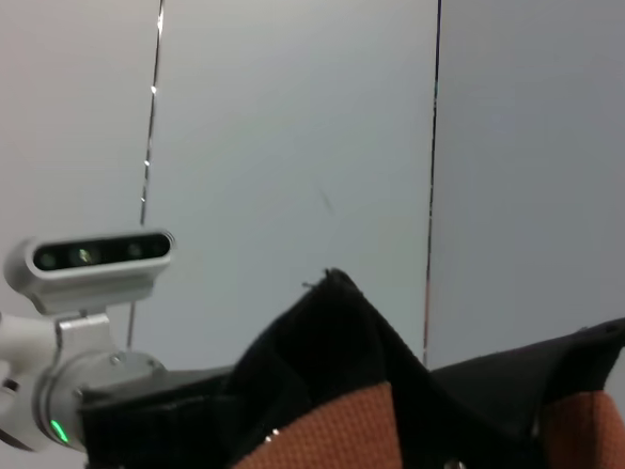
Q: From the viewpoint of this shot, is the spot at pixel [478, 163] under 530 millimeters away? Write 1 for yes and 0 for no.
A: 0
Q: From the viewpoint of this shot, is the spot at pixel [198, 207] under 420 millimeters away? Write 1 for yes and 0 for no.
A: 0
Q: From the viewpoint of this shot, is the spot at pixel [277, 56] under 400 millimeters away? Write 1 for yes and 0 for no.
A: 0
